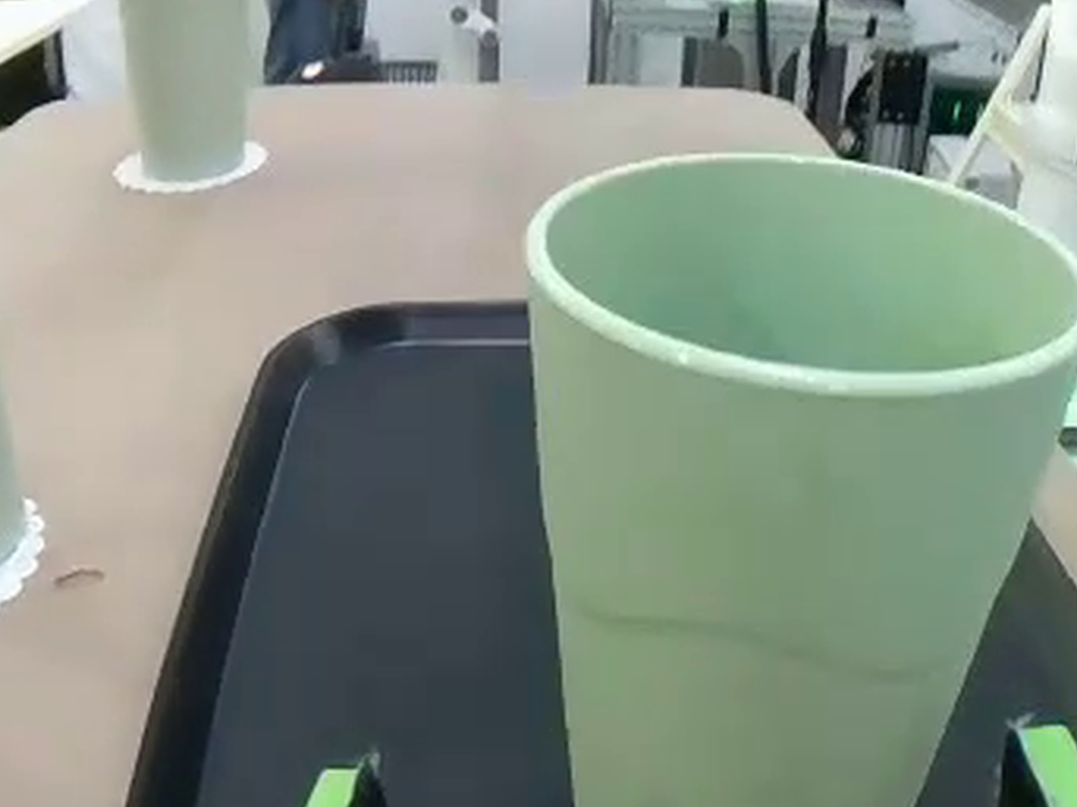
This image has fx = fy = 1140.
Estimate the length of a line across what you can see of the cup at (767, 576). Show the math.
Physical size ≈ 6.8 cm
Edge pixels: (556, 586), (1008, 566)
Size in pixels = √((1008 - 556)² + (586 - 566)²) = 452 px
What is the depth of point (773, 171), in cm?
20.2
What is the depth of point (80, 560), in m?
0.32
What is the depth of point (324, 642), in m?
0.30
